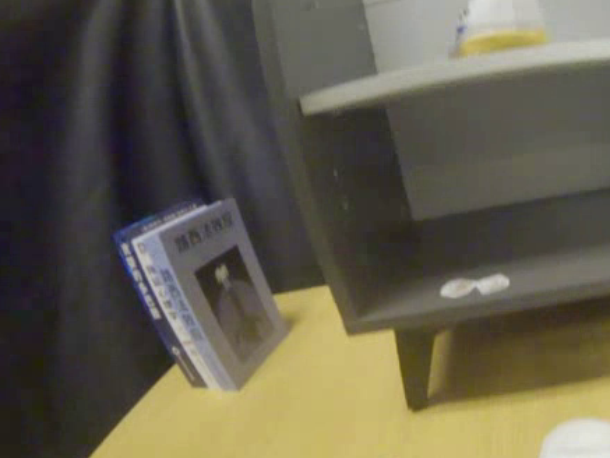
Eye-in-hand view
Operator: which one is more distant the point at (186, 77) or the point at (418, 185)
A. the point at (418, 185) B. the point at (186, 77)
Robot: B.
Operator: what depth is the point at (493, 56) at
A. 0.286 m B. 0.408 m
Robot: A.
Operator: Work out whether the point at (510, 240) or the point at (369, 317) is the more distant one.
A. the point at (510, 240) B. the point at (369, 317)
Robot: A.
